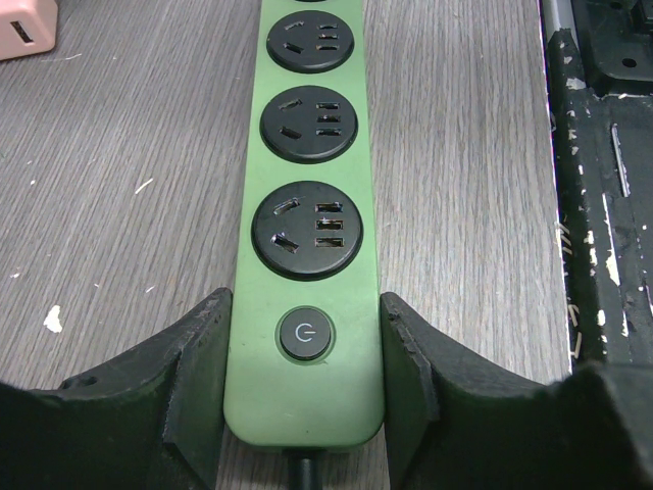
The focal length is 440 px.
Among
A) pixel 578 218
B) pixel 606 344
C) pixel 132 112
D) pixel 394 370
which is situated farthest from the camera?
pixel 132 112

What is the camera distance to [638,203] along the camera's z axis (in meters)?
0.19

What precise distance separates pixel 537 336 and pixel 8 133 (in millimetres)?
246

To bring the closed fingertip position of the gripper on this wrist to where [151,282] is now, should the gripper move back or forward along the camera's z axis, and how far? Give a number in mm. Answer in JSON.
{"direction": "forward", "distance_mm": 21}

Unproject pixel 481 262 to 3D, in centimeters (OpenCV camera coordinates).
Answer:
(6.0, 0.7, 17.4)

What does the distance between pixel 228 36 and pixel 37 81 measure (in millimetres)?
99

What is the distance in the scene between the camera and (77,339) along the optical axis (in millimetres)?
159

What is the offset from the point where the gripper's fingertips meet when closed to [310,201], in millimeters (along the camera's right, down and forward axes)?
(2, -33, -2)

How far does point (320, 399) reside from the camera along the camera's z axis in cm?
12.1

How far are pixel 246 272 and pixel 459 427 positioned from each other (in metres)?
0.09

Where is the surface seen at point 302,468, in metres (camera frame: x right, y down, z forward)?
(-0.007, 0.061, 0.120)

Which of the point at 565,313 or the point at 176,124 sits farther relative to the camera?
the point at 176,124

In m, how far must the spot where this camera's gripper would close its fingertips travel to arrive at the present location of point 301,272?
0.02

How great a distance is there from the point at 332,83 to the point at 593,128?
0.12m

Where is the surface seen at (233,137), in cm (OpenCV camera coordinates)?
(-4.3, -4.9, 20.1)

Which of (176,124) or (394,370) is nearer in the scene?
(394,370)

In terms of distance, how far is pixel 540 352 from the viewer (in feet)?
0.52

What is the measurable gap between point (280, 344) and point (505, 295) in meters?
0.09

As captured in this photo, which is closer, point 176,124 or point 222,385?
point 222,385

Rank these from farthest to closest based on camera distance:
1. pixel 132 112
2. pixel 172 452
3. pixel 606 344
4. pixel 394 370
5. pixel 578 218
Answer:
pixel 132 112
pixel 578 218
pixel 606 344
pixel 394 370
pixel 172 452

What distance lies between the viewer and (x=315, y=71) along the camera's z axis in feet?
0.58

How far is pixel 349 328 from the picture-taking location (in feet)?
0.43

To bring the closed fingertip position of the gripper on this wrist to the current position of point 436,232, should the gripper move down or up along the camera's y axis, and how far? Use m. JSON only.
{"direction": "up", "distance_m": 0.024}

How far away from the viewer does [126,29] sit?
23.3 cm

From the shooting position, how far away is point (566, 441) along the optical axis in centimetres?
4.5

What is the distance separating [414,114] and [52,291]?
172mm

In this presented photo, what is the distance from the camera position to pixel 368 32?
0.759 ft
